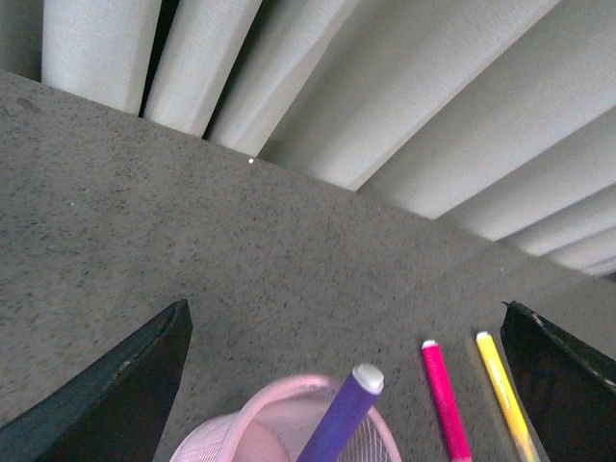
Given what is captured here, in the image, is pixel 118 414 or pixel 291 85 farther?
pixel 291 85

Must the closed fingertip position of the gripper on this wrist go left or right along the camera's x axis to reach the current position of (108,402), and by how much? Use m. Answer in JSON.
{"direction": "left", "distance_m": 0.043}

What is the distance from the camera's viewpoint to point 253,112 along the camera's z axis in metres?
0.326

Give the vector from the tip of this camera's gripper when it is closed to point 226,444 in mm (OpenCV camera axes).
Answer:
(-38, 54, 37)

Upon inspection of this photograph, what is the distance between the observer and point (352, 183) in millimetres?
426

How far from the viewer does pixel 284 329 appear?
294 millimetres

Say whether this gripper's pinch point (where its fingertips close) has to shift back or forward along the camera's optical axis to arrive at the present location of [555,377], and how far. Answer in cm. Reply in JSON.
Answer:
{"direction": "back", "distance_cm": 2.1}

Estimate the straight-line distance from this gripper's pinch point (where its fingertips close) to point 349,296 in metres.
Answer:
0.253

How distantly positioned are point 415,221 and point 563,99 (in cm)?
19.8

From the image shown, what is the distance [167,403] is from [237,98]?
28.5 cm

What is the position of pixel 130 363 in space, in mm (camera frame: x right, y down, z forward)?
(-34, 24, 73)

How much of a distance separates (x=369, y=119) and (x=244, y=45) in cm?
13.4

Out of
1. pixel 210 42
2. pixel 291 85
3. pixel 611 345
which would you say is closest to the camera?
pixel 210 42

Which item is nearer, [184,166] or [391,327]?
[184,166]

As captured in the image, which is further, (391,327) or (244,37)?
(391,327)

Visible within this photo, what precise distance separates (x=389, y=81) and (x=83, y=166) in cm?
25.7

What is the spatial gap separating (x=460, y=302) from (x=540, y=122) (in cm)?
20.7

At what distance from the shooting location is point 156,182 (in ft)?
0.985

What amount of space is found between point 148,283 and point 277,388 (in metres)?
0.139

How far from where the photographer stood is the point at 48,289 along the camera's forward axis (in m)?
0.221

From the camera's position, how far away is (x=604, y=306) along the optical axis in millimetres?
672

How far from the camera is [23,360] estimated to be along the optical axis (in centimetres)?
19.9

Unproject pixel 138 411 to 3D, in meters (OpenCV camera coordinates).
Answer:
(-0.033, 0.034, 0.075)

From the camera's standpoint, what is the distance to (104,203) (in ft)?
0.878

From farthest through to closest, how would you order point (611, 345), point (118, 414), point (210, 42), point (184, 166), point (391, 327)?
point (611, 345)
point (391, 327)
point (184, 166)
point (210, 42)
point (118, 414)

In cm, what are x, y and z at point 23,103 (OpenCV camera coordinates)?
(-20.5, -9.6, 27.4)

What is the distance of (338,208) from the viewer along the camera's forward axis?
410 millimetres
